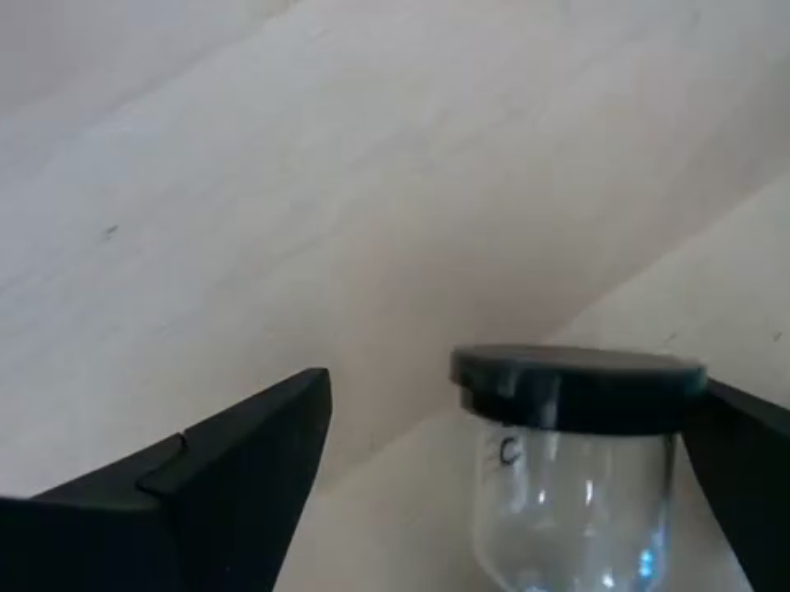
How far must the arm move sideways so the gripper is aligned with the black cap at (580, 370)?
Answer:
0.4 in to the right
